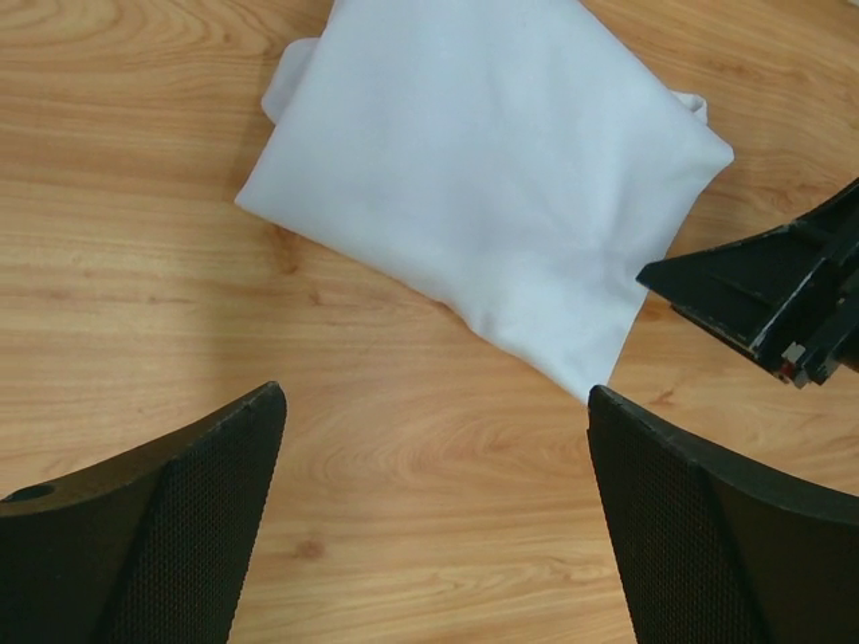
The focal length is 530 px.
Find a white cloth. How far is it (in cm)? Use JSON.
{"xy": [481, 148], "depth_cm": 27.2}
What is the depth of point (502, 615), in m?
0.349
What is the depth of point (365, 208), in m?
0.253
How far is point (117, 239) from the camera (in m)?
0.238
